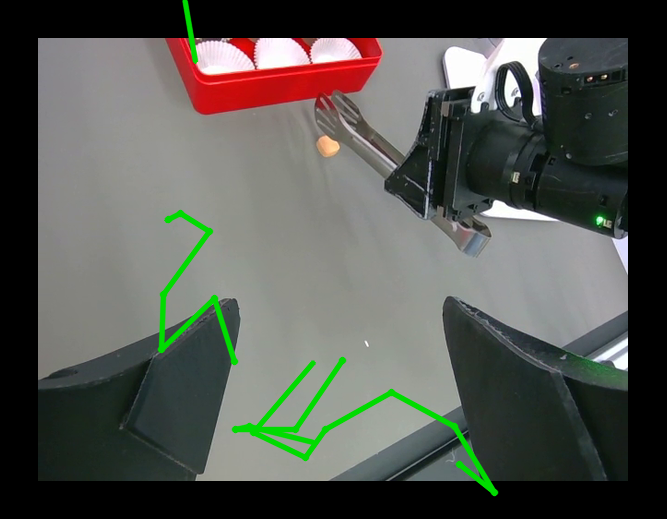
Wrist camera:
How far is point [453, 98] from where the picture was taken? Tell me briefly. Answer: Looks like 25.3 centimeters.
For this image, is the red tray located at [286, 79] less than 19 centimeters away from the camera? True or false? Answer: false
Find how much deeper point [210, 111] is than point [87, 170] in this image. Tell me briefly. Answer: 6.0 centimeters more distance.
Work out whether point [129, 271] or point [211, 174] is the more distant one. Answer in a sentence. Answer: Point [211, 174] is deeper.
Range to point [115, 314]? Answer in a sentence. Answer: The depth is 34.3 centimeters.
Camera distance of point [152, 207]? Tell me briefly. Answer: About 37.9 centimeters from the camera.
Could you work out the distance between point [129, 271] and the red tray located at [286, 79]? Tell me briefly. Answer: 27.8 centimeters
